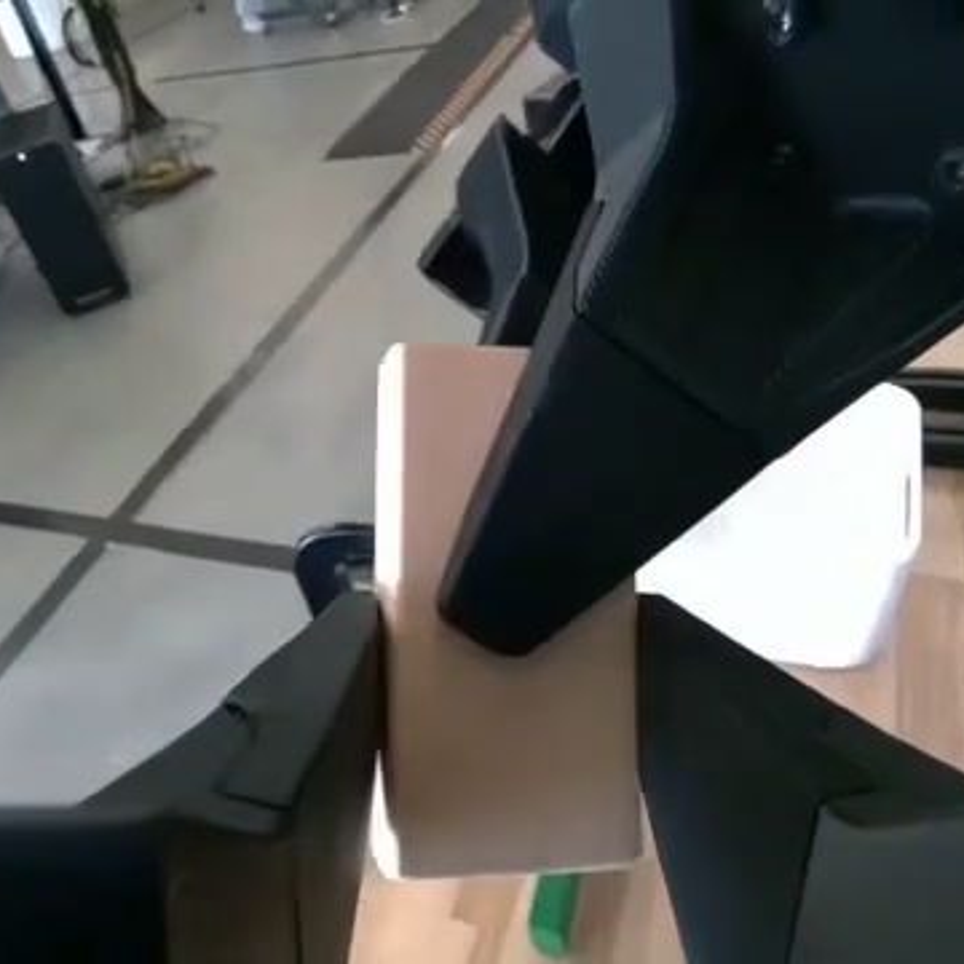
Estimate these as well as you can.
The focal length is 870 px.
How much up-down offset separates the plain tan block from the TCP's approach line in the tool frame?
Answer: 10 millimeters down
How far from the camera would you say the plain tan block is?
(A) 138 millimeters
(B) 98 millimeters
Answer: B
